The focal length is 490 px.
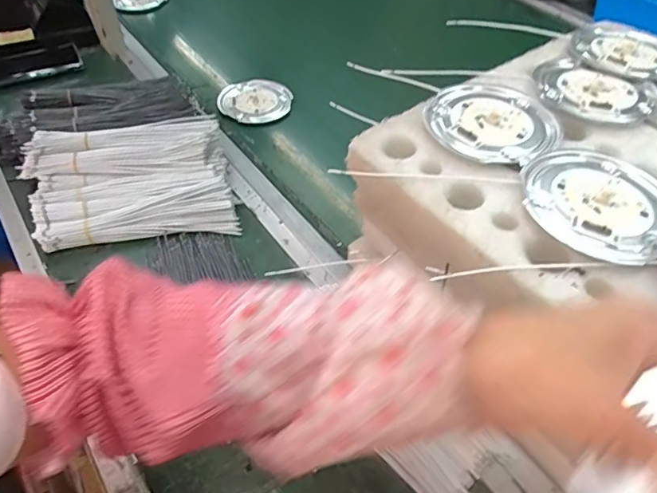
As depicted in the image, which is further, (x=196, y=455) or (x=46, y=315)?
(x=196, y=455)

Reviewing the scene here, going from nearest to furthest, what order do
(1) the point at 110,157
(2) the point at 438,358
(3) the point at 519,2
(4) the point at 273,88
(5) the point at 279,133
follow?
(2) the point at 438,358 < (1) the point at 110,157 < (5) the point at 279,133 < (4) the point at 273,88 < (3) the point at 519,2

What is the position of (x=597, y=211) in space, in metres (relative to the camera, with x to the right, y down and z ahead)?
(0.178, -0.023, 0.326)

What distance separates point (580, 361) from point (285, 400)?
0.433 feet

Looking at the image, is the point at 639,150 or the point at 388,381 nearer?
the point at 388,381

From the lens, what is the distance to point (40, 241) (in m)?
0.513

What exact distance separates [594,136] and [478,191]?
120 mm

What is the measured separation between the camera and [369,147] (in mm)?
392

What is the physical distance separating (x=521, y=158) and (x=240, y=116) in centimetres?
44.8

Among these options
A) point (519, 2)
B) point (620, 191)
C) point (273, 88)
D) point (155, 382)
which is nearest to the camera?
point (155, 382)

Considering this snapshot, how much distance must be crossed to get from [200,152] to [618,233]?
44.2cm

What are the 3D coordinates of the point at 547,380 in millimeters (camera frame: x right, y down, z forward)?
(85, 52, 196)

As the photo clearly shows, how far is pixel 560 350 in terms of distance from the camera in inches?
7.65

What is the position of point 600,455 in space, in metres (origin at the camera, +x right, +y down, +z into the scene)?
(0.112, 0.086, 0.208)

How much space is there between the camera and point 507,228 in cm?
32.9

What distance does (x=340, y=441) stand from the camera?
0.213 meters

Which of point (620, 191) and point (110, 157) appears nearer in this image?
point (620, 191)

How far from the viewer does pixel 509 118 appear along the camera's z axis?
0.396 meters

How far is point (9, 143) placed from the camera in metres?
0.610

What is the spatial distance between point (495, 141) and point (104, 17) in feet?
2.231

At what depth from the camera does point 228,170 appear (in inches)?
24.24

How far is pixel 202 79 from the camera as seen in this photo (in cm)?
76.0

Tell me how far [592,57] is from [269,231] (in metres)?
0.372
